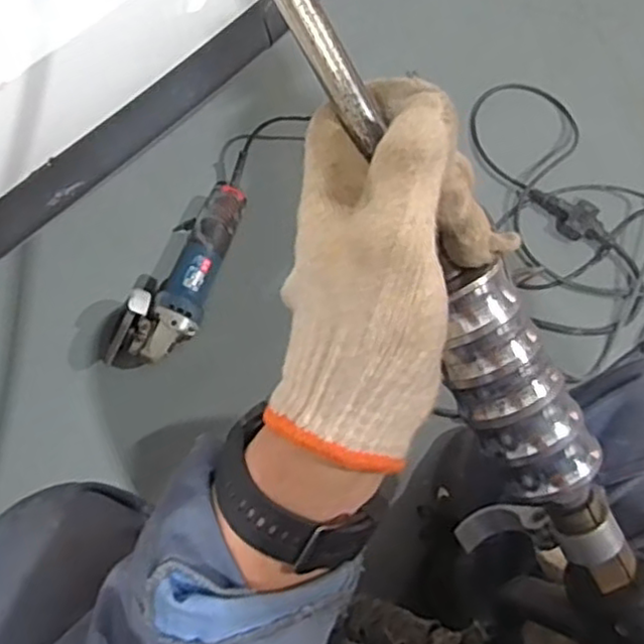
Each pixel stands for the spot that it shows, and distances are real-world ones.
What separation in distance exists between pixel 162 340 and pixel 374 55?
591mm

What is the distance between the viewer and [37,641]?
40.7 cm

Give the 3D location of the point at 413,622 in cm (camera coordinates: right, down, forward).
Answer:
(7.5, 24.6, 63.5)

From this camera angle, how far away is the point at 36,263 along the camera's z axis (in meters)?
0.984

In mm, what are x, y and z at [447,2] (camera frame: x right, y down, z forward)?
(213, -552, 1130)

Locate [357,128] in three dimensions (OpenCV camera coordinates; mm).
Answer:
(14, -81, 276)

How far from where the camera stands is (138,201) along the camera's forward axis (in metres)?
1.022

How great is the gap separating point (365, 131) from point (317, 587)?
7.32 inches

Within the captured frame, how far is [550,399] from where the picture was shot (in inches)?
11.90

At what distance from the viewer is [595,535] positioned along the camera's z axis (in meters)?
0.323

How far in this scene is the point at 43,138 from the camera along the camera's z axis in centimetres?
43.3

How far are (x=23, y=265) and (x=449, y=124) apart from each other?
0.876m

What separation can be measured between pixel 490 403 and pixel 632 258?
824 millimetres

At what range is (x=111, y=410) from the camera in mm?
934

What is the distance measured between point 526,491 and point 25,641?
11.54 inches

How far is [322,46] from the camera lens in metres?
0.269

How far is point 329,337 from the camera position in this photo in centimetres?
24.7

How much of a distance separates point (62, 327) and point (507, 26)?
870 millimetres
